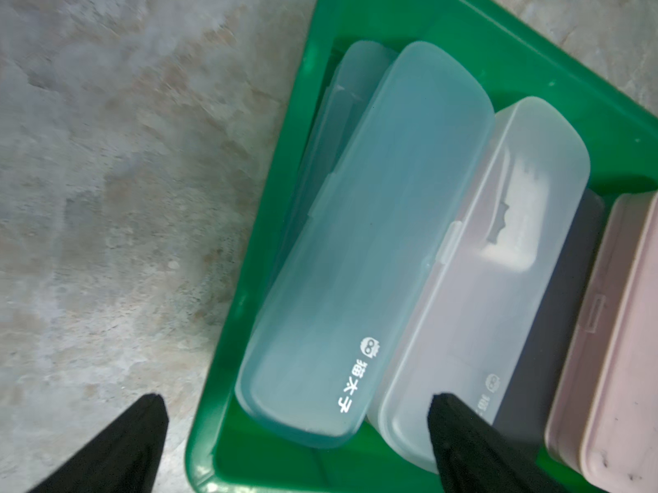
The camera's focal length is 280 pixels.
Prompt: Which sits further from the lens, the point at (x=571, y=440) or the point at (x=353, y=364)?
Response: point at (x=571, y=440)

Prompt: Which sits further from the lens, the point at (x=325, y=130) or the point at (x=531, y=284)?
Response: point at (x=531, y=284)

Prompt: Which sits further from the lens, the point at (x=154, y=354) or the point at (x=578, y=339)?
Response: point at (x=578, y=339)

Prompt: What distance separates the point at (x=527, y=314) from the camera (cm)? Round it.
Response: 19

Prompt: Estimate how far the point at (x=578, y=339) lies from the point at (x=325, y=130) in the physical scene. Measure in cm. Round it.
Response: 23

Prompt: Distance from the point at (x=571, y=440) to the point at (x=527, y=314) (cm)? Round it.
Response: 9

